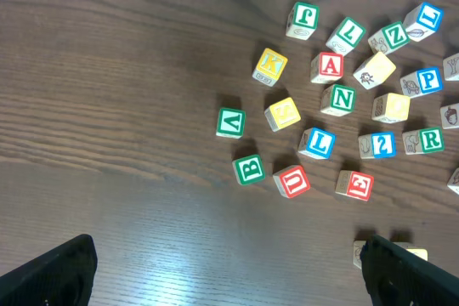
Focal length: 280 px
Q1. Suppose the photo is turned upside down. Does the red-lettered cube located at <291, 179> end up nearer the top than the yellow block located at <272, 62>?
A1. yes

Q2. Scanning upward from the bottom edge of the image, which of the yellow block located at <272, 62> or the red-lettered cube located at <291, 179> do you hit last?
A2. the yellow block

